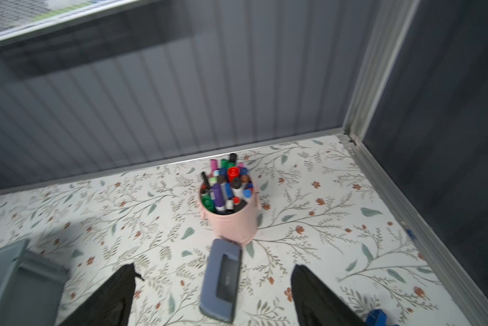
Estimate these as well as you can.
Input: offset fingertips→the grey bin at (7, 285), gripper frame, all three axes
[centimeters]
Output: 32.6 cm left, 19.9 cm down and 12.3 cm forward to reach the grey bin.
